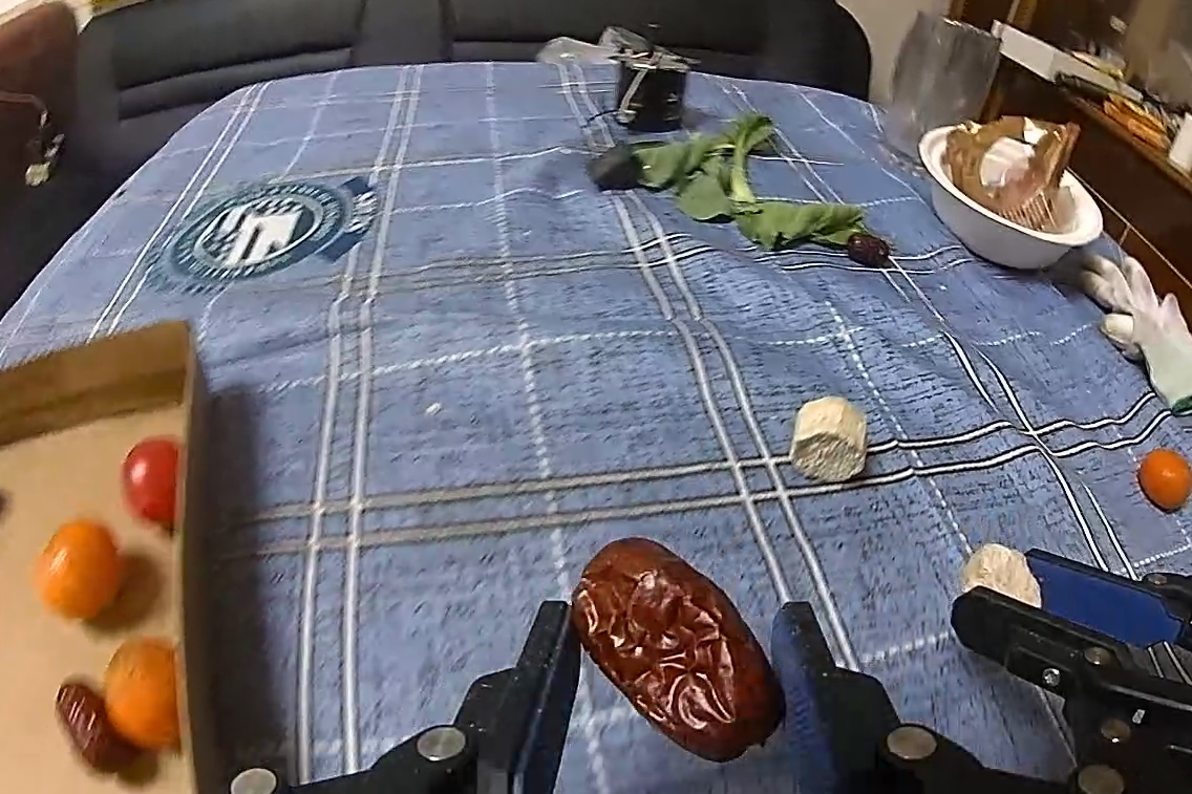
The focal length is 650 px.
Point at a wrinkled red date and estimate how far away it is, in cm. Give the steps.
Position in the image: (673, 659)
Endpoints: (625, 697), (731, 601)
Span in the image = sqrt((731 - 625)^2 + (697 - 601)^2) = 143 px
True span: about 2.5 cm
Distance from the camera = focal length * true span / span in the image = 650 * 2.5 / 143 = 11.4 cm
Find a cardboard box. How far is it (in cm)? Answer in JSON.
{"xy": [184, 480], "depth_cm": 15.7}
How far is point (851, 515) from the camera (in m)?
0.239
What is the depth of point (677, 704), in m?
0.101
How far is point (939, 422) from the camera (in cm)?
28.3
